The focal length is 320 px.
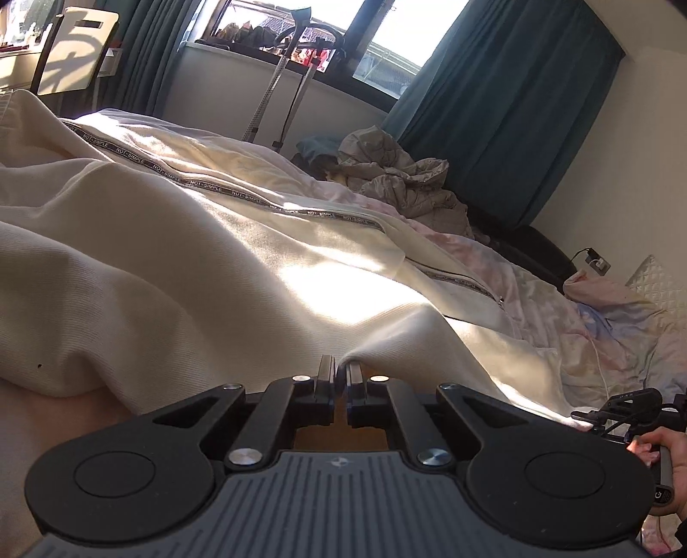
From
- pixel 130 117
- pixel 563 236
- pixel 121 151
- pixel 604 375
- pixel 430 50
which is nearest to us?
pixel 121 151

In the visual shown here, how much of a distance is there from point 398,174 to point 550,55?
1395mm

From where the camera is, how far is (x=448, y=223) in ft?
4.336

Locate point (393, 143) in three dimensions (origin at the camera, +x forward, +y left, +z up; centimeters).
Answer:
(141.3, -25.9, 68.7)

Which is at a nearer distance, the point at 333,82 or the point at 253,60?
the point at 253,60

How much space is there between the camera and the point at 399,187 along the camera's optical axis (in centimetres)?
125.0

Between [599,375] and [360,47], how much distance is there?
184.1 centimetres

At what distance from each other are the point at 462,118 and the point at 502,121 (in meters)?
0.266

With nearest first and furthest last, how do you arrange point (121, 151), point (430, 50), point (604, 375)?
point (121, 151) < point (604, 375) < point (430, 50)

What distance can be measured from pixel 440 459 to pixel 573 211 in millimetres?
2172

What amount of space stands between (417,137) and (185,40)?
4.435ft

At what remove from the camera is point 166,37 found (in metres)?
1.068

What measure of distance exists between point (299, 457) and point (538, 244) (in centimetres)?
209.4

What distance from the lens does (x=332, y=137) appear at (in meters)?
1.485

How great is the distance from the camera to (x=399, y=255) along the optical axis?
0.448 m

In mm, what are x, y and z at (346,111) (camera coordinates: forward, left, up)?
(1523, -37, 928)

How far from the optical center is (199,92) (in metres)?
1.353

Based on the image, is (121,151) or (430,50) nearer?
(121,151)

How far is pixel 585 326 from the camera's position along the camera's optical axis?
0.815m

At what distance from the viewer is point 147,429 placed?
0.206 feet

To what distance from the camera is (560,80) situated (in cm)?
132.6

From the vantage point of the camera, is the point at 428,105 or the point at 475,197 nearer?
the point at 428,105

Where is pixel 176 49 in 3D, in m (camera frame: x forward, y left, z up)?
(1.122, 0.817, 1.194)
